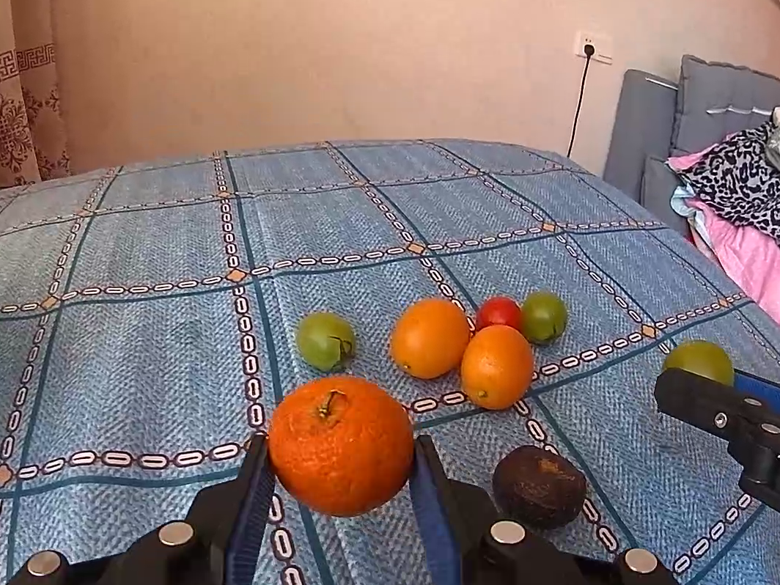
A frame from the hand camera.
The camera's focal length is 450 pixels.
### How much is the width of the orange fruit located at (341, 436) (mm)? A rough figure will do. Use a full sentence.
The breadth of the orange fruit located at (341, 436) is about 35 millimeters.

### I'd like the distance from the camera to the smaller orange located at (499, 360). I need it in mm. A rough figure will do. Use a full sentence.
The smaller orange located at (499, 360) lies at roughly 191 millimeters from the camera.

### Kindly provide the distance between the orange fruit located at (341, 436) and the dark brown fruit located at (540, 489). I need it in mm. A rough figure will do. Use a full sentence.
As the crow flies, the orange fruit located at (341, 436) to the dark brown fruit located at (540, 489) is 91 millimeters.

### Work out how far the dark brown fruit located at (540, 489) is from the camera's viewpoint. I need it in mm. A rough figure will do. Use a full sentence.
The camera sees the dark brown fruit located at (540, 489) at a depth of 146 millimeters.

